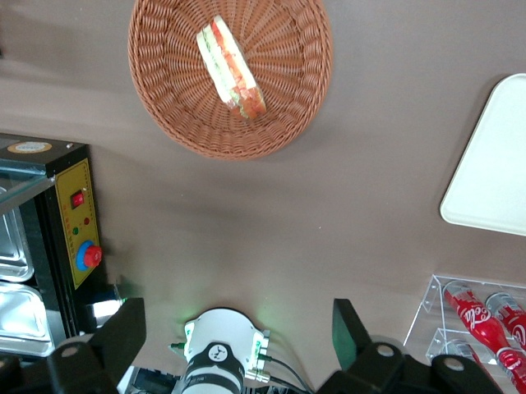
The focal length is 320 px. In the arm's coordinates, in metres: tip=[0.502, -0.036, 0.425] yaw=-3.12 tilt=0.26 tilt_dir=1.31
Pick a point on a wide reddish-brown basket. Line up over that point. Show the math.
Wide reddish-brown basket: at (283, 37)
Spot straight below the gripper: (273, 140)
Offset right in the picture ~ 0.014 m
Offset up in the picture ~ 0.149 m
Picture right, in the arm's axes = (cos(yaw), sin(yaw)) = (cos(-3.12), sin(-3.12)) = (-1.000, -0.022)
Picture up, in the arm's axes = (-sin(yaw), cos(yaw)) = (0.022, -1.000)
Move = offset right * picture right + offset up * picture up = 0.014 * (-1.000, -0.022) + 0.149 * (0.022, -1.000) = (-0.011, -0.149) m
Goal = tip + move = (0.502, -0.036) + (-0.011, -0.149) = (0.491, -0.185) m
Length of the move = sqrt((-0.011)**2 + (-0.149)**2) = 0.149 m
Lined up to begin with (within 0.02 m)? 0.149 >= 0.02, so no
